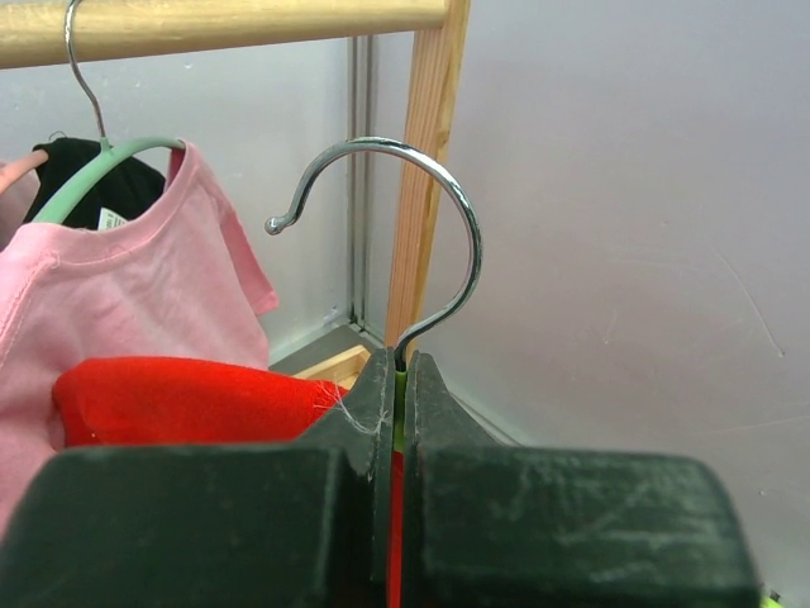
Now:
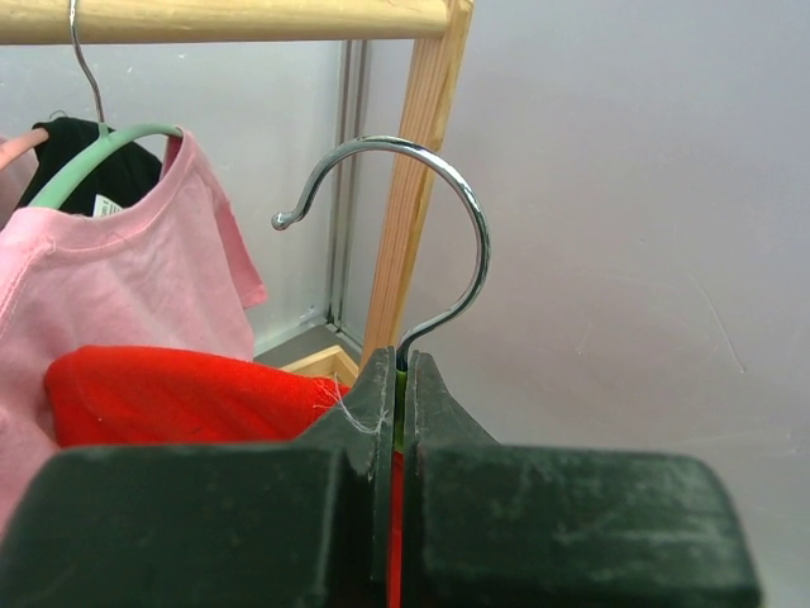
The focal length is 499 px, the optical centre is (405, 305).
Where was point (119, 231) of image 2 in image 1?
[123, 243]
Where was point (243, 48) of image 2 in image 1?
[248, 55]
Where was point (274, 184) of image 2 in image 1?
[288, 188]
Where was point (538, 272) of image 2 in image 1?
[559, 262]
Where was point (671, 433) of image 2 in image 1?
[707, 422]
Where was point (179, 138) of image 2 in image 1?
[181, 150]
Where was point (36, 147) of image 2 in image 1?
[36, 168]
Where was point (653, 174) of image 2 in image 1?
[673, 152]
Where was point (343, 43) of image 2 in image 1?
[348, 41]
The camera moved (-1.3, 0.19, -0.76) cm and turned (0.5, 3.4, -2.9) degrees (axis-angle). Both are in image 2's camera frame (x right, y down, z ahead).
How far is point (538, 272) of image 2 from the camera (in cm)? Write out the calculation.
In image 1: (559, 262)
Lens distortion: small
Without the rotation = (559, 262) rotated by (-0.5, -3.4, 2.9) degrees = (529, 274)
Disparity in x = 529 − 538 = -9 px, too small to triangulate
Estimated depth ≈ 63.4 cm
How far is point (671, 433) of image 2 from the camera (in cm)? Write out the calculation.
In image 1: (707, 422)
Lens distortion: small
Without the rotation = (707, 422) rotated by (-0.5, -3.4, 2.9) degrees = (662, 437)
Disparity in x = 662 − 671 = -9 px, too small to triangulate
Estimated depth ≈ 59.1 cm
